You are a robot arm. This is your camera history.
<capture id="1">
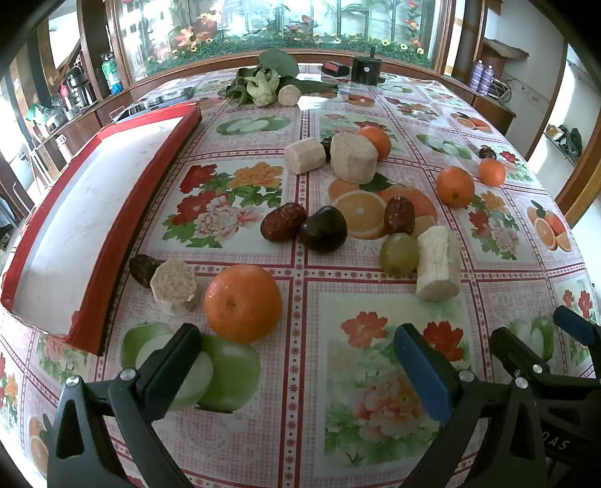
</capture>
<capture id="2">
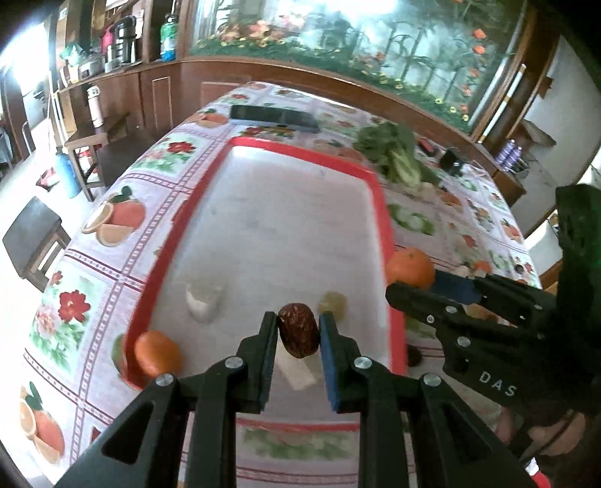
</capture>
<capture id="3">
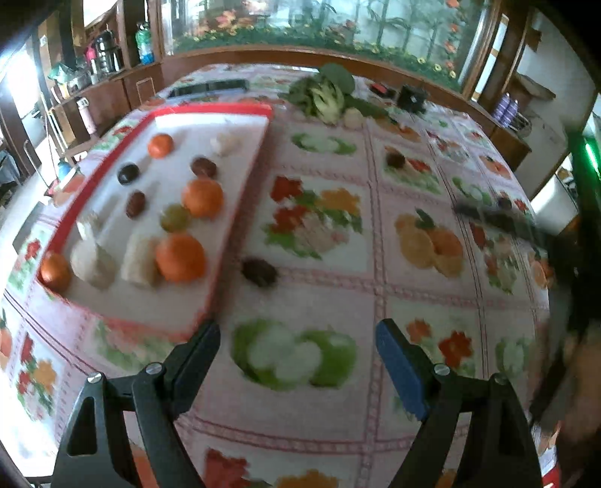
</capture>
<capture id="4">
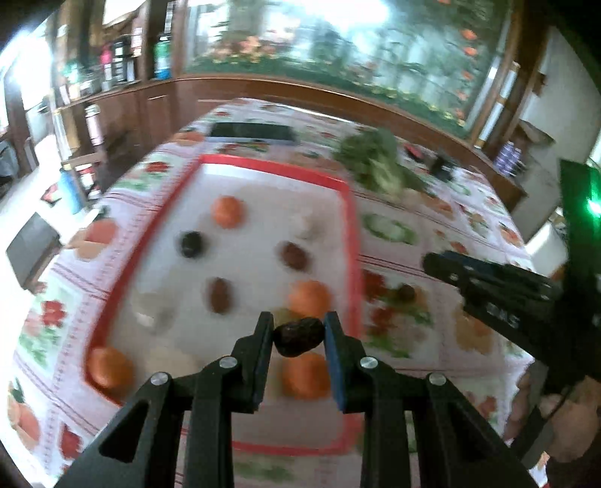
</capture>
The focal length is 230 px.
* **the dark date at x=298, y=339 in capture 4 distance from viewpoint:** 0.11 metres
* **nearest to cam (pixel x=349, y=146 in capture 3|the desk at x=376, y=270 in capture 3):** the desk at x=376, y=270 in capture 3
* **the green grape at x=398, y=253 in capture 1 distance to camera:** 0.12 metres
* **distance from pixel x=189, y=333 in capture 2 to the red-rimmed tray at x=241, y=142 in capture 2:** 0.24 metres
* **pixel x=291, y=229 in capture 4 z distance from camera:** 0.25 metres
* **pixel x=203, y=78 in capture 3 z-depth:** 0.40 metres
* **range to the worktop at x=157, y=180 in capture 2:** 0.23 metres
